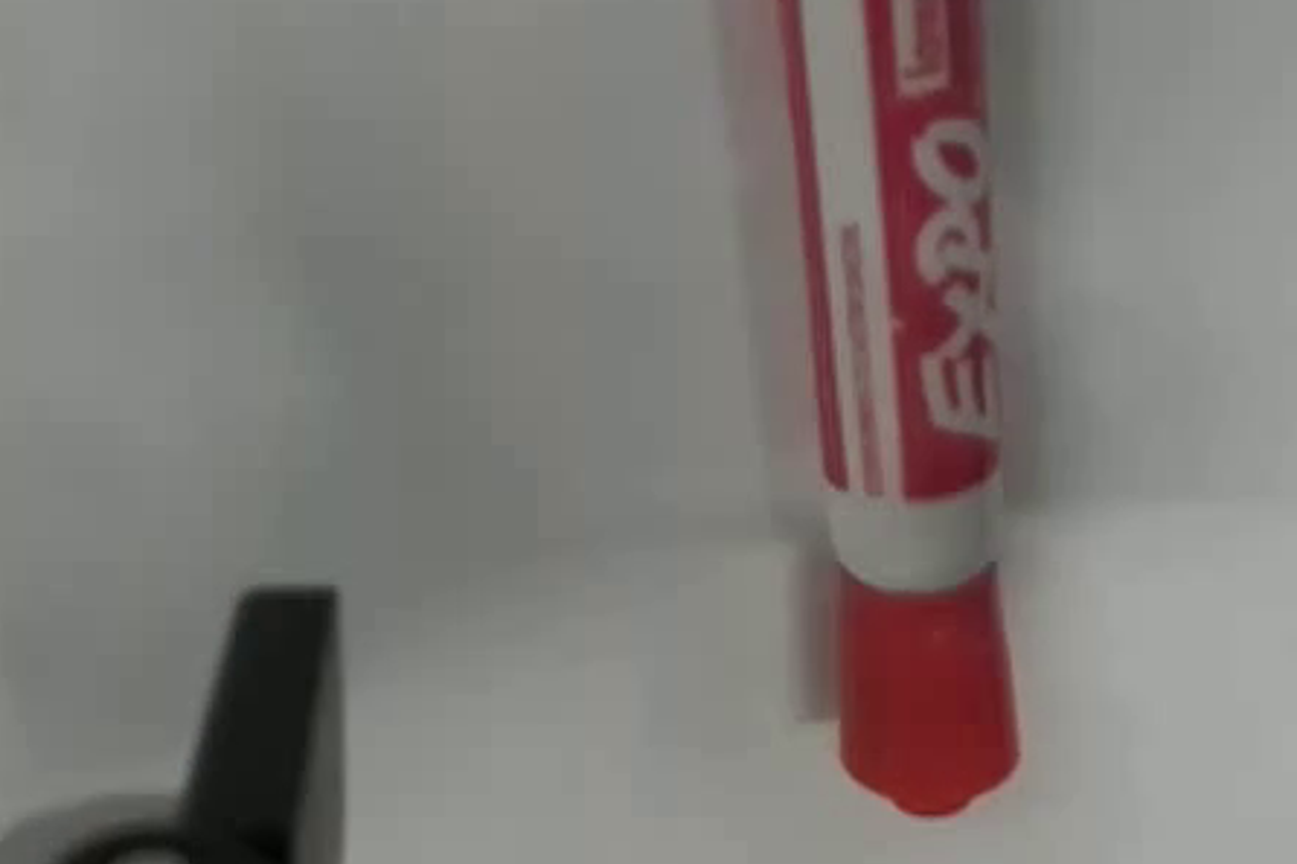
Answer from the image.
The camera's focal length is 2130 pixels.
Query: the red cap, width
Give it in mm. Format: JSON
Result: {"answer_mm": 18}
